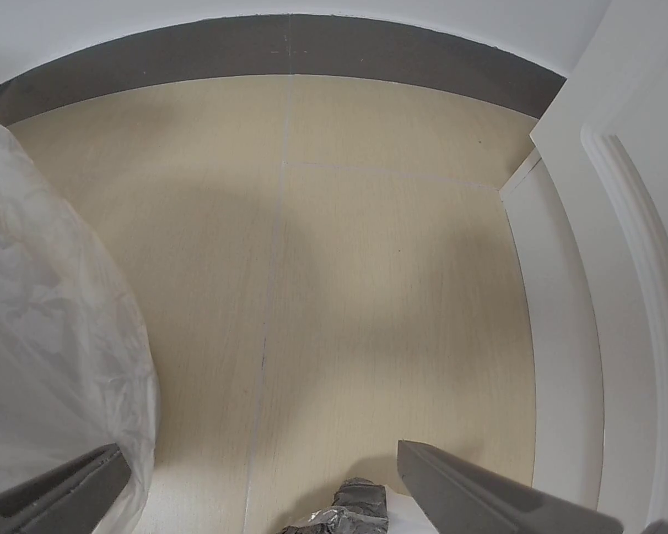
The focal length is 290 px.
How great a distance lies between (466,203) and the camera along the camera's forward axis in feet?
1.070

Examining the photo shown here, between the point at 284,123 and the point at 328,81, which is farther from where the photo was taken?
the point at 328,81

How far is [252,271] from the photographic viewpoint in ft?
0.830

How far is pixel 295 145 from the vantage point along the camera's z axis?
0.329 meters

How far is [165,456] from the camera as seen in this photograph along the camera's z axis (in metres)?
0.171

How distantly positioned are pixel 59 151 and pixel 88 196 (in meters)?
0.148

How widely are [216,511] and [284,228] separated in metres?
0.259

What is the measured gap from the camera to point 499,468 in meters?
0.212

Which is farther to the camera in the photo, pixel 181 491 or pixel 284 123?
pixel 284 123

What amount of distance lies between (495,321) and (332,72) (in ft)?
1.298

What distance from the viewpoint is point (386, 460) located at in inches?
7.94

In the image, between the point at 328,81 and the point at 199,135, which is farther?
the point at 328,81

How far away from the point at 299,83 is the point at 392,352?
0.384 metres

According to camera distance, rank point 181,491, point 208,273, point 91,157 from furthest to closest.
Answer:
1. point 91,157
2. point 208,273
3. point 181,491

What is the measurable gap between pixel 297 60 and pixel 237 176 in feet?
0.747

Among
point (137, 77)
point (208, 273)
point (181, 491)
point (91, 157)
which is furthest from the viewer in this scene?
point (137, 77)

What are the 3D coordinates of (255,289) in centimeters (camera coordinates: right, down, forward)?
(-6.9, 1.9, 24.6)

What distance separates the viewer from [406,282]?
271 mm

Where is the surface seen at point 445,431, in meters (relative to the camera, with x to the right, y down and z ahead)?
(0.101, 0.134, 0.219)

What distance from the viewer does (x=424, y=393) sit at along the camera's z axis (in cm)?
23.0

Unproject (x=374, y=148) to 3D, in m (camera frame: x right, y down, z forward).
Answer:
(0.052, -0.142, 0.343)

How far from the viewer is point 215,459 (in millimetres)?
179

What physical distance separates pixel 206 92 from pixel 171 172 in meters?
0.167
